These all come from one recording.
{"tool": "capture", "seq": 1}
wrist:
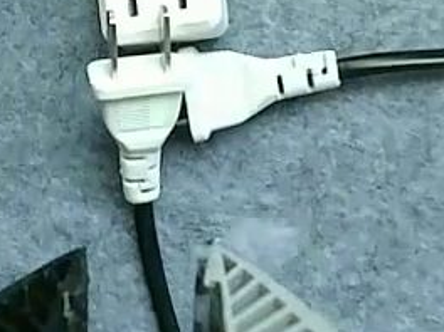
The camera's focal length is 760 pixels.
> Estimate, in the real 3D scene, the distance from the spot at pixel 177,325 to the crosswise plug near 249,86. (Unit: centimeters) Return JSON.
{"result_cm": 7.1}
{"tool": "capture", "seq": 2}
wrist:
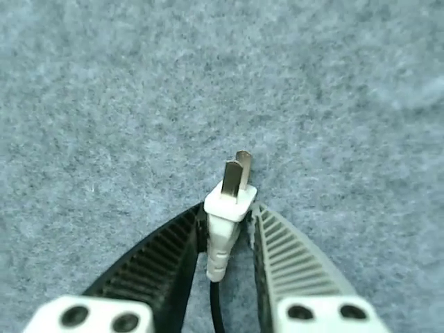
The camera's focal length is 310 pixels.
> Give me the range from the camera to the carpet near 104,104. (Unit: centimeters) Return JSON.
{"result_cm": 12.7}
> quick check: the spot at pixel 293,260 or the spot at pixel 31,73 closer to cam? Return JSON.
{"result": "spot at pixel 293,260"}
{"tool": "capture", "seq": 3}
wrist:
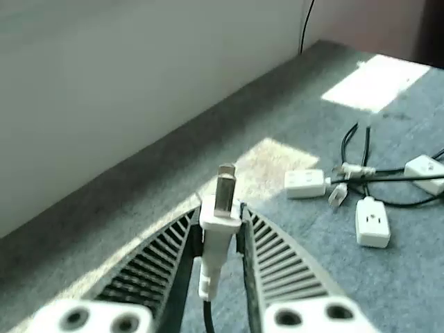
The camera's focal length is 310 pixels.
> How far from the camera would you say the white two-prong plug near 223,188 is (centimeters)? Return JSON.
{"result_cm": 12.0}
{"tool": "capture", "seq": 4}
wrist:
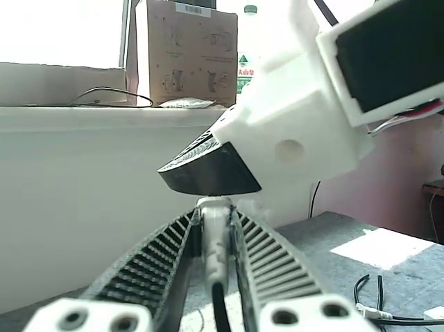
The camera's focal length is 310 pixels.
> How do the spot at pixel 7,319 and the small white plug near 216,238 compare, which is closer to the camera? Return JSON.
{"result": "small white plug near 216,238"}
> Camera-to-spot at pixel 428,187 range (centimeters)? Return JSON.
{"result_cm": 133.6}
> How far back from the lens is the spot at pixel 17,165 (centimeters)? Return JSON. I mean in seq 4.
{"result_cm": 38.9}
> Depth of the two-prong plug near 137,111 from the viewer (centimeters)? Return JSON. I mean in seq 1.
{"result_cm": 18.7}
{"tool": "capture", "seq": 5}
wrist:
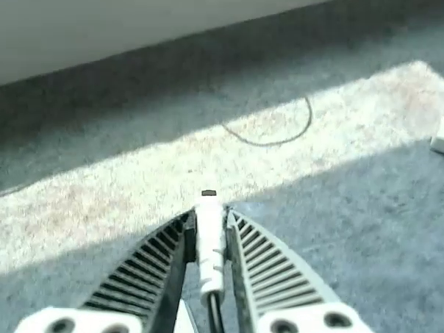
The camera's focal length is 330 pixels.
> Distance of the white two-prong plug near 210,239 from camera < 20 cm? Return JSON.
{"result": true}
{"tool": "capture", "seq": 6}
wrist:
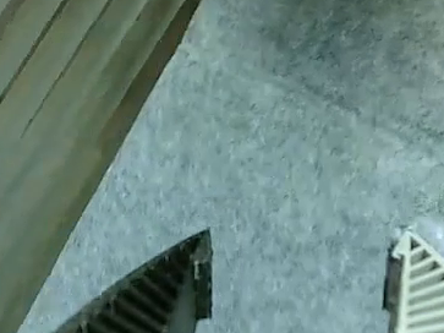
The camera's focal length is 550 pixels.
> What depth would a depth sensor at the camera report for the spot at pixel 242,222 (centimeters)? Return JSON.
{"result_cm": 23.6}
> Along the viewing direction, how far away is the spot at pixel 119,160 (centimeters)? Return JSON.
{"result_cm": 28.0}
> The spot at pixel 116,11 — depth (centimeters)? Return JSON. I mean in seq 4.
{"result_cm": 67.4}
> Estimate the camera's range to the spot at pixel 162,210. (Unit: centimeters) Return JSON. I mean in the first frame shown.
{"result_cm": 21.2}
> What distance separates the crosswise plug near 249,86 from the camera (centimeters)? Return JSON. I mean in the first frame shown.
{"result_cm": 19.4}
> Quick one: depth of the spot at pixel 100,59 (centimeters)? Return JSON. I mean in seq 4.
{"result_cm": 67.8}
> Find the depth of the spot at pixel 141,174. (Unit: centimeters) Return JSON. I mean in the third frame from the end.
{"result_cm": 48.3}
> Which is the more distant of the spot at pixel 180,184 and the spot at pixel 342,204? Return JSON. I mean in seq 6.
{"result": "spot at pixel 180,184"}
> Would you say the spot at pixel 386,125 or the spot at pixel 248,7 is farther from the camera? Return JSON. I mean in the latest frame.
{"result": "spot at pixel 248,7"}
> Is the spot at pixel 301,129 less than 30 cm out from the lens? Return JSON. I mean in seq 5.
{"result": false}
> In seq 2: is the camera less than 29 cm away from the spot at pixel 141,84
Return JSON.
{"result": true}
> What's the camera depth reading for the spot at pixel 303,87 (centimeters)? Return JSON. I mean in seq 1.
{"result_cm": 19.8}
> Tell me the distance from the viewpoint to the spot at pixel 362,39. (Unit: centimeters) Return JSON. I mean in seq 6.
{"result_cm": 23.1}
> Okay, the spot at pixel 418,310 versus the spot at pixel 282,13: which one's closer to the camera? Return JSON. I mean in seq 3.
{"result": "spot at pixel 418,310"}
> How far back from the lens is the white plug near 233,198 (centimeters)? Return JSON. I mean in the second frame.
{"result_cm": 11.7}
